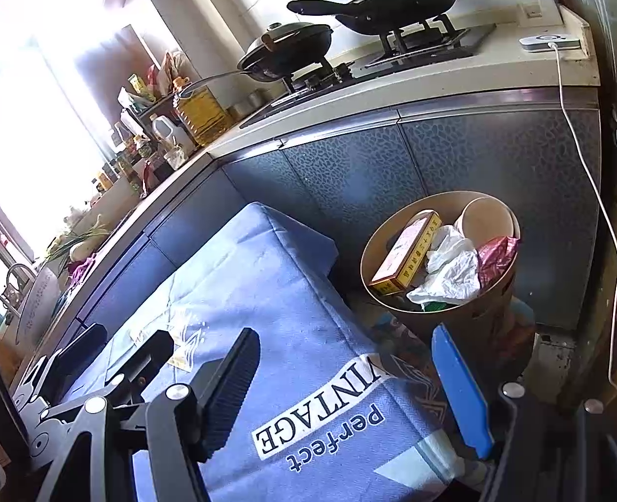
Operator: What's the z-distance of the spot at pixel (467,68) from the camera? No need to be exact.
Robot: Roughly 34 cm.
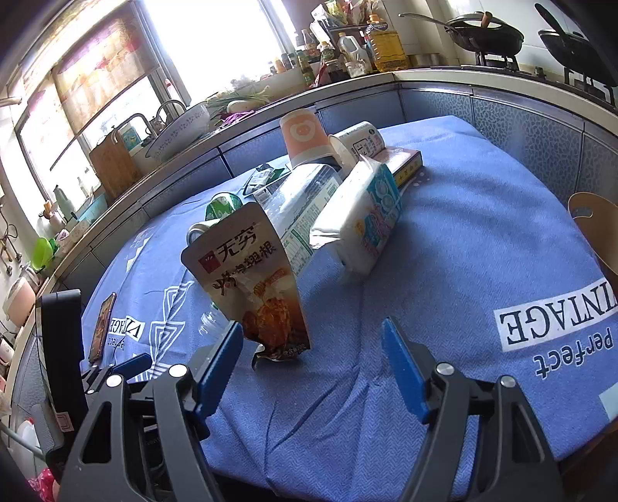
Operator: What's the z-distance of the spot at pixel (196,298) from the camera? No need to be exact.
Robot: Roughly 28 cm.
